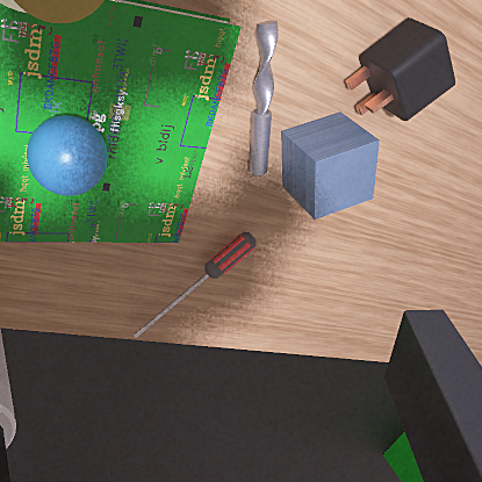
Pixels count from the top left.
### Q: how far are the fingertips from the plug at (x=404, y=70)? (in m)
0.297m

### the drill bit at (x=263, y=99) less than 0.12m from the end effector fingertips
no

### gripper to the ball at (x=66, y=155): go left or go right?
left

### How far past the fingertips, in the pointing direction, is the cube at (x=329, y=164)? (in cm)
24.0cm

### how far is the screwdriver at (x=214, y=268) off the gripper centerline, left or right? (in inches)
1.2in to the right

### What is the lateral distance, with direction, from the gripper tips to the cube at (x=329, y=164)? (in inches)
3.8in to the right

